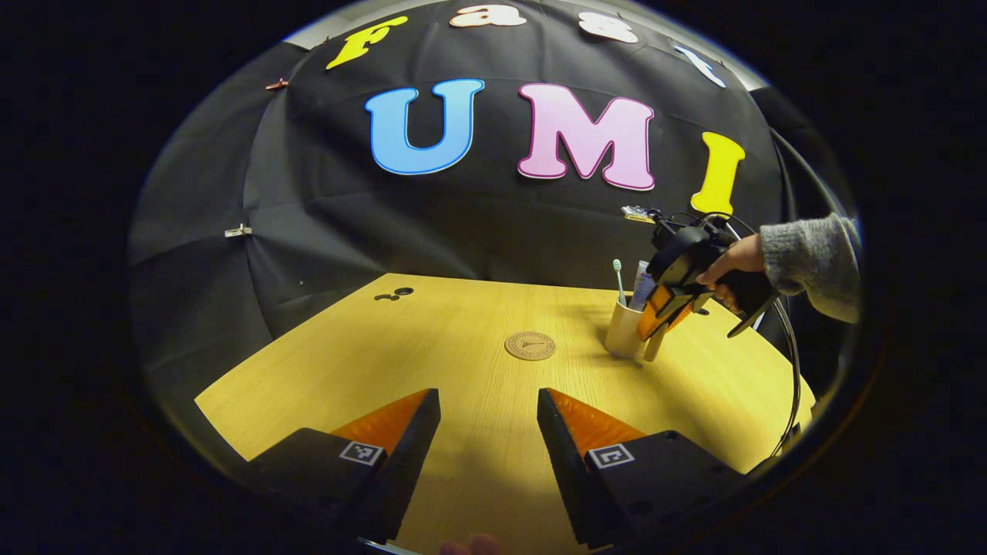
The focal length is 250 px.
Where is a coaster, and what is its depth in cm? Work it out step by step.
Position in the image: (530, 345)
Edge pixels: (504, 342), (555, 349)
Apparent size = sqrt((555 - 504)^2 + (349 - 342)^2) = 51 px
True size ≈ 9.2 cm
Depth = focal length * true size / apparent size = 250 * 9.2 / 51 = 45.1 cm
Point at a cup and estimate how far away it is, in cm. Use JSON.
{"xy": [623, 332], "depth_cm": 36.9}
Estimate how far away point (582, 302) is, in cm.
61.4
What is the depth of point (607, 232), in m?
0.601
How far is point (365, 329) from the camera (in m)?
0.447
